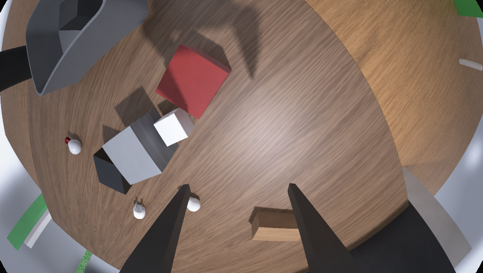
Operator: How far left or right of the fingertips is the block seen at <110, 173>?
A. 18 cm left
B. 18 cm right
Robot: A
Operator: Which direction, left or right, aligns the end effector with the cube seen at <140, 149>?
A. right
B. left
Robot: B
Operator: Give me the in-plane correction for aiming the gripper at the block seen at <274, 227>.
A. 6 cm left; 17 cm up
B. 6 cm right; 17 cm down
C. 6 cm left; 17 cm down
D. 6 cm right; 17 cm up
Robot: B
Operator: Test item: indicate whether the cube seen at <192, 79> is located left or right of the gripper.
A. left
B. right
Robot: A
Operator: distance left right from fingers to the bulb seen at <73, 145>?
A. 31 cm right
B. 31 cm left
Robot: B
Operator: How much up or down, in tool terms, separates the jaws' aim from the cube seen at <174, 126>? [cm] A rough figure will do.
Robot: 1 cm up
Operator: Tell the distance of the fingers tips to the charger seen at <139, 211>.
A. 20 cm
B. 28 cm
Robot: B
